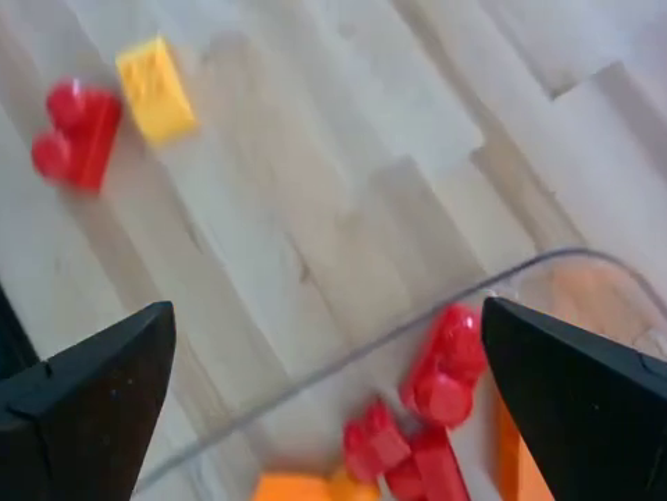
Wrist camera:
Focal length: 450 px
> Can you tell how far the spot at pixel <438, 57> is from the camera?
28.1cm
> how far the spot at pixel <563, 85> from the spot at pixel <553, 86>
0.6cm
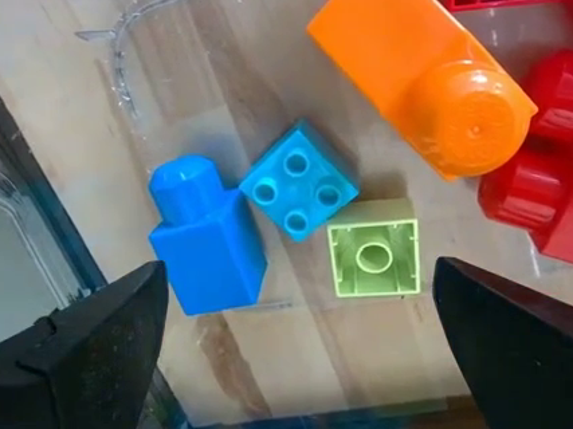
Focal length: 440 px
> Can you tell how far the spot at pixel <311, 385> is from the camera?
23.4cm
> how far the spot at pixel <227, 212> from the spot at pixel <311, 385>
12.1cm
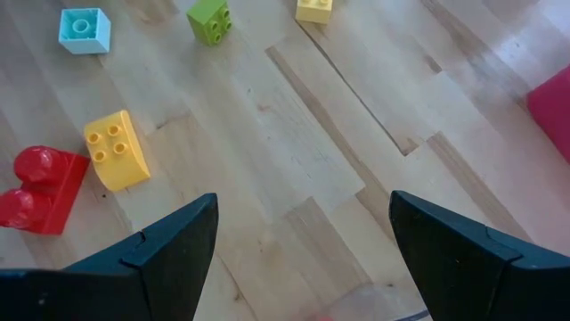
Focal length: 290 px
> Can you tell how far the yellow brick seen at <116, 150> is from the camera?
22.5cm
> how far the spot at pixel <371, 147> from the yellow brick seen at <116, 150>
20.9cm
